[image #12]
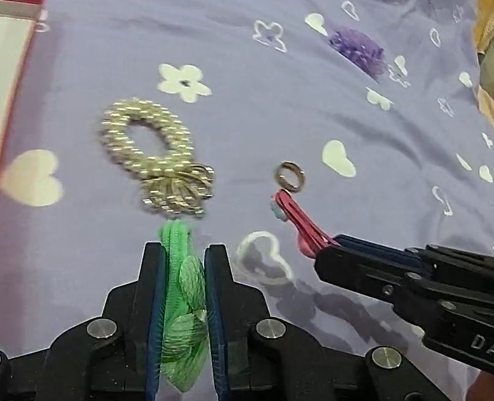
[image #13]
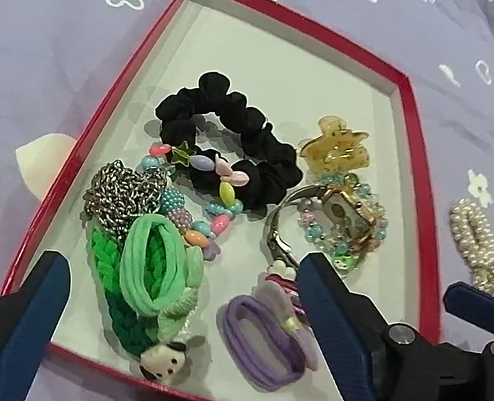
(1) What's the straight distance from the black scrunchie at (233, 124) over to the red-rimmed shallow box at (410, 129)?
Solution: approx. 0.17 m
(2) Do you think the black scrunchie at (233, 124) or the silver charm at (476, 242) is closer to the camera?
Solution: the black scrunchie
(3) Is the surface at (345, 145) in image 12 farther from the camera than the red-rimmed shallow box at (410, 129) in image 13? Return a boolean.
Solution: true
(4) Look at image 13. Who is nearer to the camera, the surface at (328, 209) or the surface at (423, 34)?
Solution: the surface at (328, 209)
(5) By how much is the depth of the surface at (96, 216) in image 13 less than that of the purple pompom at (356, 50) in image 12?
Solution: 0.28 m
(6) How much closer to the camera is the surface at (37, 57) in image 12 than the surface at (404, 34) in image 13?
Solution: 0.16 m
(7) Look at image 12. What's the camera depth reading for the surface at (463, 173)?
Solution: approx. 0.44 m
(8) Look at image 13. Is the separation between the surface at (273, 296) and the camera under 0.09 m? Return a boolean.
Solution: false
